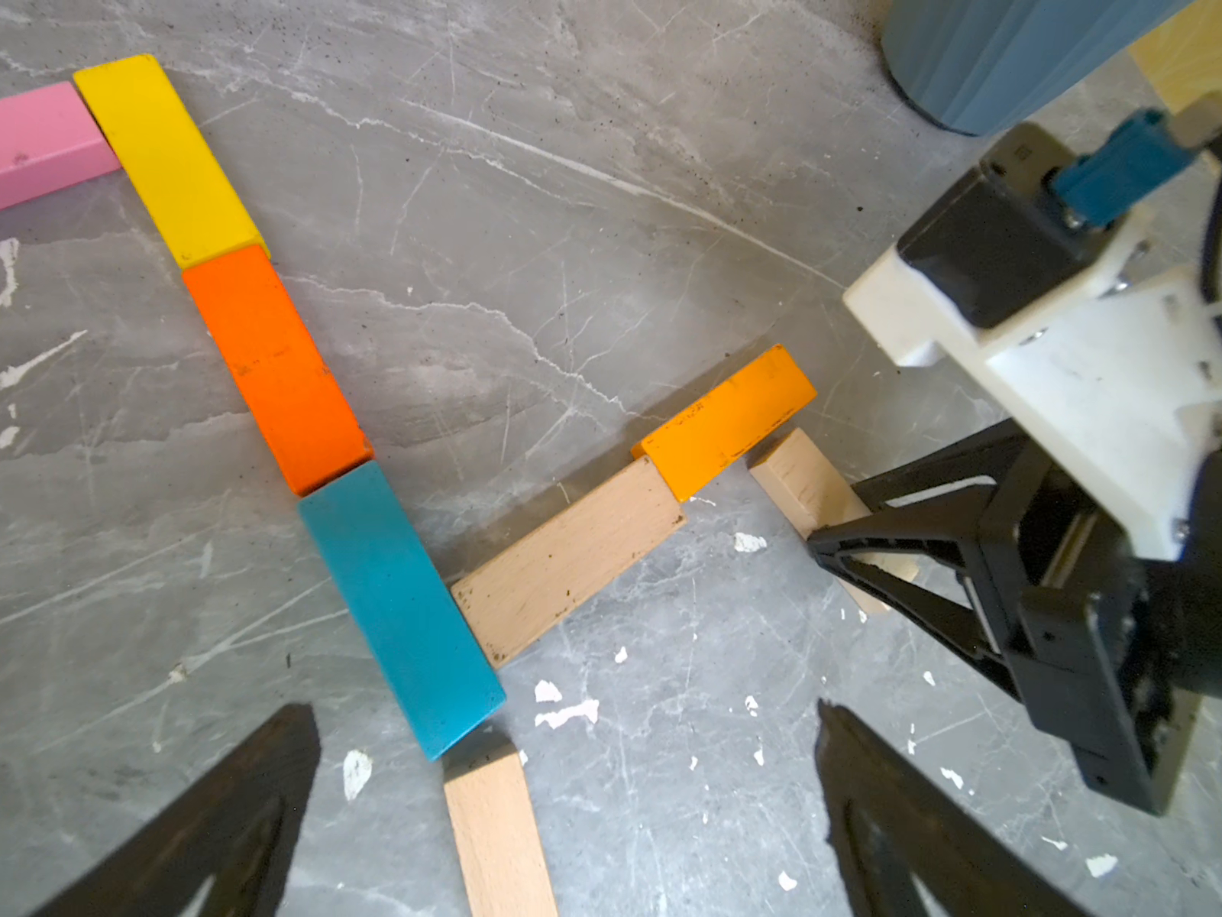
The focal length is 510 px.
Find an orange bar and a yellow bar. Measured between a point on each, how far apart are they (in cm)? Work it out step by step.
Orange bar: at (315, 437), depth ≈ 18.0 cm
Yellow bar: at (203, 221), depth ≈ 19.2 cm
Gap across the image ≈ 9.0 cm
Depth gap = 19.2 - 18.0 = 1.2 cm
Straight-line distance = √(gap across the image² + depth gap²) = √(9.0² + 1.2²) = 9.1 cm
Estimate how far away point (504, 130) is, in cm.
25.3
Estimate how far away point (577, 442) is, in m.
0.21
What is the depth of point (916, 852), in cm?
6.8
